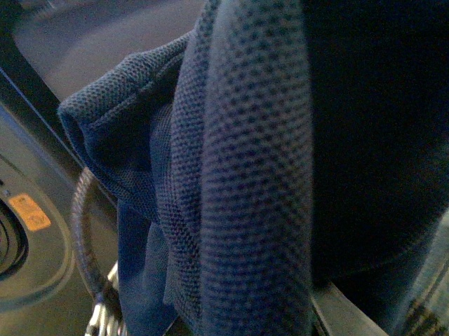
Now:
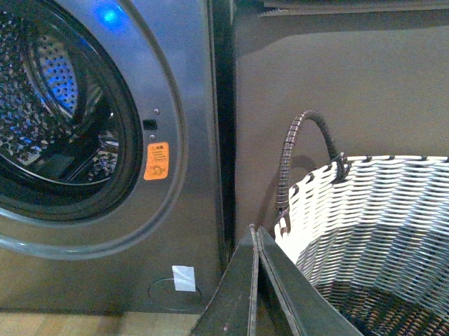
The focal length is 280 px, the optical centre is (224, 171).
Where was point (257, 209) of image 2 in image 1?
hidden
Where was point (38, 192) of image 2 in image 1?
out of view
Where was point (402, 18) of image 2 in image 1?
out of view
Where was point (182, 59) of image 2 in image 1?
out of view
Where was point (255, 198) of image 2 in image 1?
hidden
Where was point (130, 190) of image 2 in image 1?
[25, 241]
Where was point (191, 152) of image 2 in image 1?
[55, 197]
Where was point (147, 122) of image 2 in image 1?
out of view
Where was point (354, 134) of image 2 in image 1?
hidden
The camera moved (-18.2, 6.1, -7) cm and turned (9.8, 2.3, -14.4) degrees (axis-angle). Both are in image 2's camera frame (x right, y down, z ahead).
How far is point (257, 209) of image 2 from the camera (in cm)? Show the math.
Same point in image 1: hidden, so can't triangulate
Depth by eye ≈ 47.2 cm
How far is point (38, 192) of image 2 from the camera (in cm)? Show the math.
Same point in image 1: out of view, so can't triangulate
Depth by eye ≈ 53.1 cm
